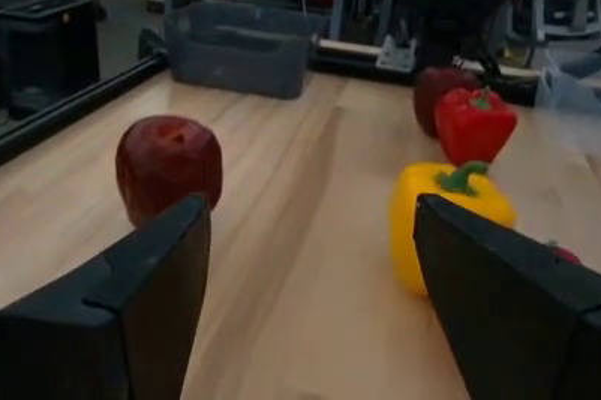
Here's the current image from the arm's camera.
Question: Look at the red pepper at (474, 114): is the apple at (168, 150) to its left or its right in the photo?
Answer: Left.

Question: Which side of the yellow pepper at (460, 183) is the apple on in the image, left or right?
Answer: Left.

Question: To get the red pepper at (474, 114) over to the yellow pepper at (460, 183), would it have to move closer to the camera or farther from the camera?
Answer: Closer.

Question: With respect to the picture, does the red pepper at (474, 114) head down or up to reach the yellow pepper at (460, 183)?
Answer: Down.

